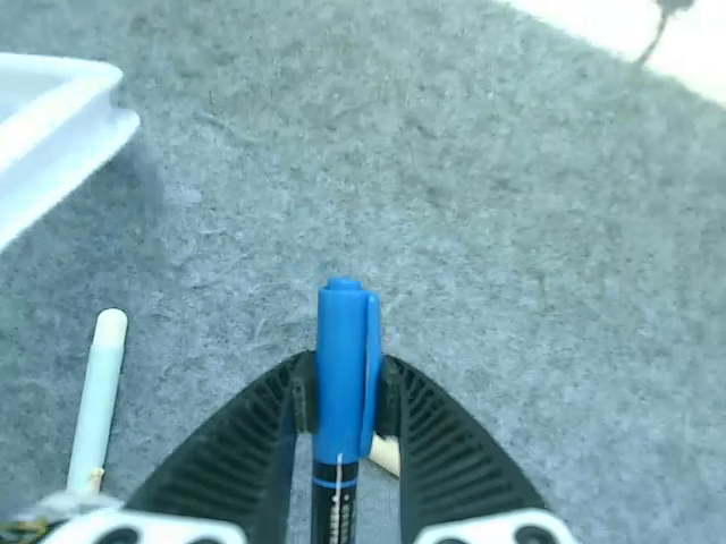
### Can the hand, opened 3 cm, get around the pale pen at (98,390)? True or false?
true

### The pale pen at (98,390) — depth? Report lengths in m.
0.206

